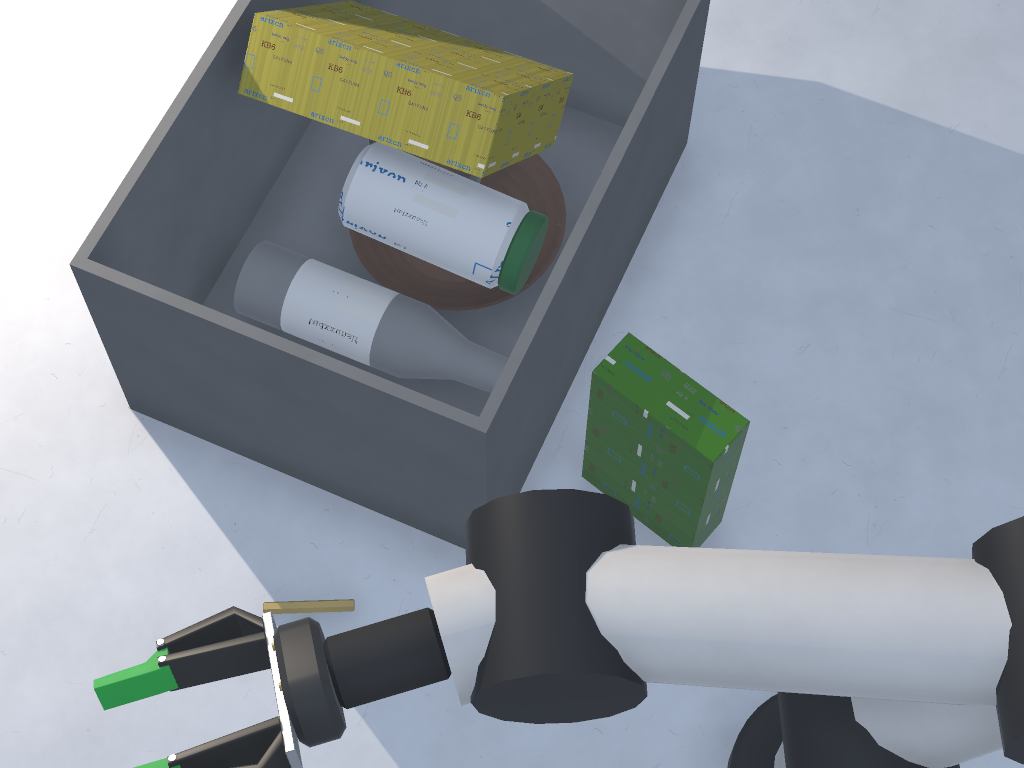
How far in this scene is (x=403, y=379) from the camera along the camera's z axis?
1.40 metres

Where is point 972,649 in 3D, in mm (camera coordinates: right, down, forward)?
(244, 141, 965)

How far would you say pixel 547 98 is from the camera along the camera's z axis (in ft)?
4.38

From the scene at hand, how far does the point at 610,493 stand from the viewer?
1354 millimetres

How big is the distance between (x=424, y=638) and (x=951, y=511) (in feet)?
1.56

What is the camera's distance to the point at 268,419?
128.6 centimetres

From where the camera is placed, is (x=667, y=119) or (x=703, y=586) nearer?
(x=703, y=586)

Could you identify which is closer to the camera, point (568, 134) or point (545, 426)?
point (545, 426)

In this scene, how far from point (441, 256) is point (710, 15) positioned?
1.252 ft

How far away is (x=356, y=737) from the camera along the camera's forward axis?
1281 mm

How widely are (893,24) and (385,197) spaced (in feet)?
1.65

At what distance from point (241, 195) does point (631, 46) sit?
12.77 inches

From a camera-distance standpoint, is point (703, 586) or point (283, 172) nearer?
point (703, 586)

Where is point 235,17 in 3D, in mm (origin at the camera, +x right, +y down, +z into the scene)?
(-195, -259, 1286)

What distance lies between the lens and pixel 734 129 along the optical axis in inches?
59.46

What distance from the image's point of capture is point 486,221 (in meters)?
1.33

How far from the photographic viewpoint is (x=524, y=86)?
128.2 cm
